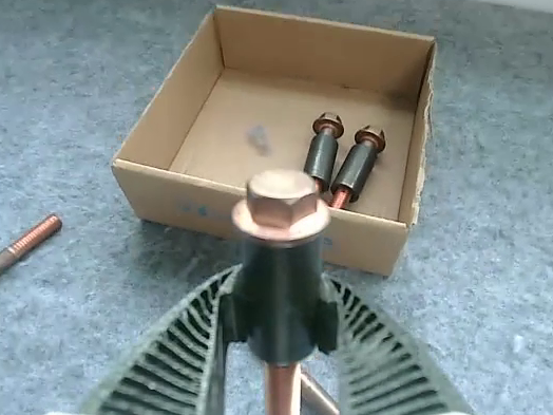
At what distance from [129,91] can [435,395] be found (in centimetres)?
32.9

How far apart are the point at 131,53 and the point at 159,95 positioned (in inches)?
4.97

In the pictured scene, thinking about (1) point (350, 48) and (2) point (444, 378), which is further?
(1) point (350, 48)

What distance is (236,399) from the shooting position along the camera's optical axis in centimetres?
23.2

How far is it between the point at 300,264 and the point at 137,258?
0.20m

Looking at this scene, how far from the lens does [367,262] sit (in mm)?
253

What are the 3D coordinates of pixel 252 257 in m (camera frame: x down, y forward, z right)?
(0.010, 0.101, -0.005)

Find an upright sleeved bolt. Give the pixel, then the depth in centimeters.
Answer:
(279, 302), 10.5 centimeters

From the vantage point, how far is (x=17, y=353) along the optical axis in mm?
251

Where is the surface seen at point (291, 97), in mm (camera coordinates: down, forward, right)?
(-80, 342, 11)

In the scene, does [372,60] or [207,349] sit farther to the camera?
[372,60]

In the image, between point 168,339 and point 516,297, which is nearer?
point 168,339

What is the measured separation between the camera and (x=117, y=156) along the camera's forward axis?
25.1cm

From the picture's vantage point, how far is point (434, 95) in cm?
34.1

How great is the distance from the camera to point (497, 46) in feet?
1.21

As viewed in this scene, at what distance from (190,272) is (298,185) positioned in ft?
0.60

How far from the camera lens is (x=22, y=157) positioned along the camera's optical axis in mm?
324

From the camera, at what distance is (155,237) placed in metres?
0.28
